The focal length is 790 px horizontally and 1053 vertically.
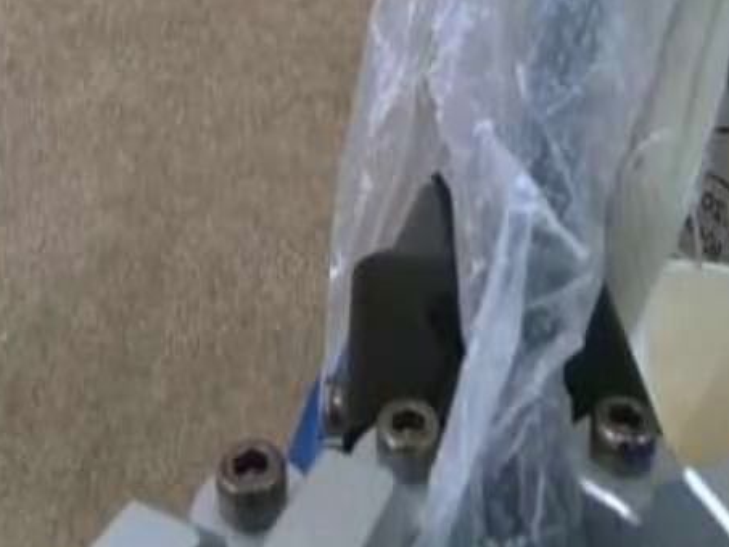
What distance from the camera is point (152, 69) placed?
1.532 ft

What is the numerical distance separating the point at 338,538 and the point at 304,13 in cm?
44.8

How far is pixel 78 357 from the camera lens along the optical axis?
404 millimetres

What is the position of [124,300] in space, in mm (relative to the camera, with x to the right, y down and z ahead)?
(-125, 10, 419)

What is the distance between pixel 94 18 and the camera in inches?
18.54

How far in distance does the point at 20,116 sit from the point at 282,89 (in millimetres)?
148

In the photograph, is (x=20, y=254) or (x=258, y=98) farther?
(x=258, y=98)

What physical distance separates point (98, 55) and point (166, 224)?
0.093 m

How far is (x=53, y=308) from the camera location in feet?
1.345

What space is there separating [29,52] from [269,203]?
15.3 cm

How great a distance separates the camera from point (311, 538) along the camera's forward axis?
81 millimetres

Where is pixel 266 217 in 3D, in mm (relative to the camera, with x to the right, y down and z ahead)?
(-55, -24, 451)

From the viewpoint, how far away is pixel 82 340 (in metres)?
0.407

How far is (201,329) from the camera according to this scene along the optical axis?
42.2 cm

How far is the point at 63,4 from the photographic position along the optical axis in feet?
1.542

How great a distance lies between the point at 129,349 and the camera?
411 millimetres

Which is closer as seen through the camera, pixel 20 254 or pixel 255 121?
pixel 20 254

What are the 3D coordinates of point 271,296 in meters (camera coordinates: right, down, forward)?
(-0.051, 0.009, 0.437)
